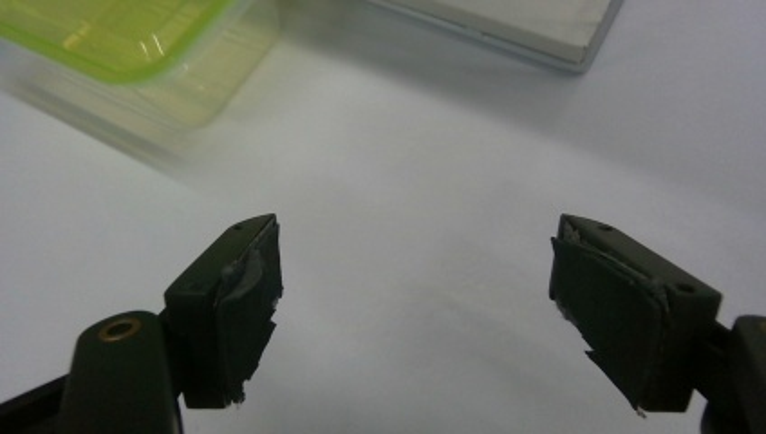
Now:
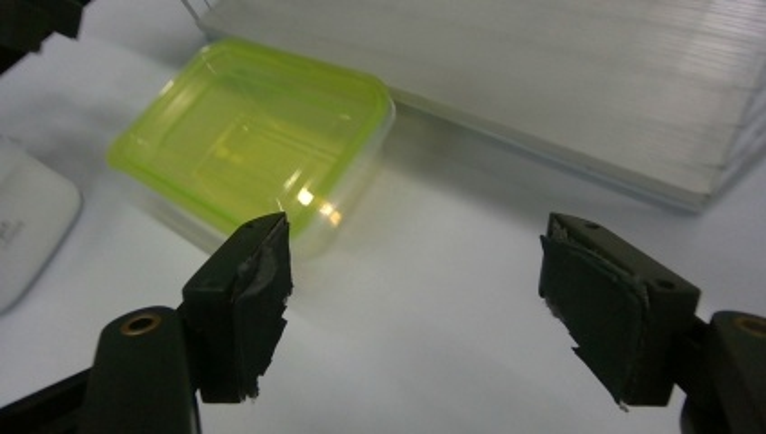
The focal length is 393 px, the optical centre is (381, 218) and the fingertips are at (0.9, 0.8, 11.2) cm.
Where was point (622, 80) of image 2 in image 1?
out of view
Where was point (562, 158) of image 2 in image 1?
[458, 25]
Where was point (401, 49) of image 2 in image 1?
out of view
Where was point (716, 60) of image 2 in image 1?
out of view
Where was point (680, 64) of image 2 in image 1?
out of view
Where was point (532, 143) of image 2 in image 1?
[427, 10]
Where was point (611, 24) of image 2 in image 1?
out of view
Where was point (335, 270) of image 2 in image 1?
[222, 137]
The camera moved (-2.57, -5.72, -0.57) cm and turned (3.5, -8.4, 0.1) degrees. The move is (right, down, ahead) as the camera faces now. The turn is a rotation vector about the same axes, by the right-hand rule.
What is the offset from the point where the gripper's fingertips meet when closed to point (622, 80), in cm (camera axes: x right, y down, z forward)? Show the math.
In image 1: out of view, so can't triangulate
Depth ≈ 21.2 cm
Right of the camera = (x - centre x) × depth / focal length = (622 - 381) × 21.2 / 393 = 13.0 cm
Down from the camera = (y - centre y) × depth / focal length = (80 - 218) × 21.2 / 393 = -7.4 cm
Offset = (right, down, depth) - fingertips = (13.0, -7.4, 21.2) - (0.9, 0.8, 11.2) = (12.1, -8.2, 10.0) cm
Between the fingers? no
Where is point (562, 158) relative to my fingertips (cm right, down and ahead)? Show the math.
In image 1: (458, 25)
Lens distortion: small
Corrected for the turn = (458, 25) rotated by (-3.5, 8.4, -0.1) degrees = (517, 47)
Shift in y = 47 - 158 = -111 px
Pixels from centre = 47 - 218 = -171 px
Depth = (focal length × move down - pixels from centre × move ahead) / shift = (393 × (-5.72) - (-171) × (-0.57)) / (-111) = (-2247.96 - 97.47) / (-111) = -2345.43 / (-111) = 21.1 cm
Right of the camera = (x - centre x) × depth / focal length = (562 - 381) × 21.1 / 393 = 9.7 cm
Down from the camera = (y - centre y) × depth / focal length = (158 - 218) × 21.1 / 393 = -3.2 cm
Offset = (right, down, depth) - fingertips = (9.7, -3.2, 21.1) - (0.9, 0.8, 11.2) = (8.8, -4.0, 9.9) cm
Between the fingers? no
